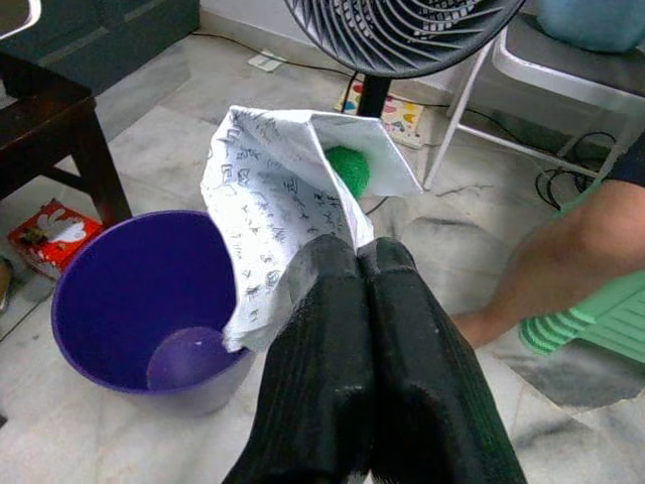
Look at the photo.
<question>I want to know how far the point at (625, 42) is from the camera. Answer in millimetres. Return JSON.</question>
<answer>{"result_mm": 906}</answer>
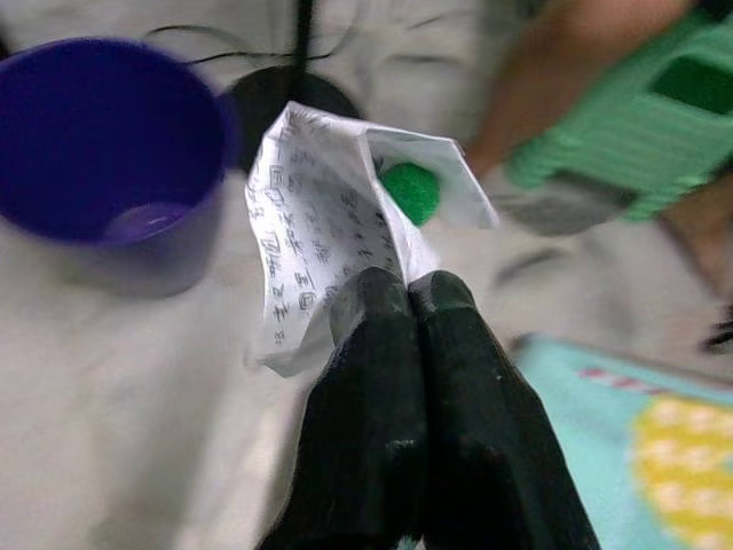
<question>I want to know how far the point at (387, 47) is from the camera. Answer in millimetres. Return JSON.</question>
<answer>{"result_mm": 1011}</answer>
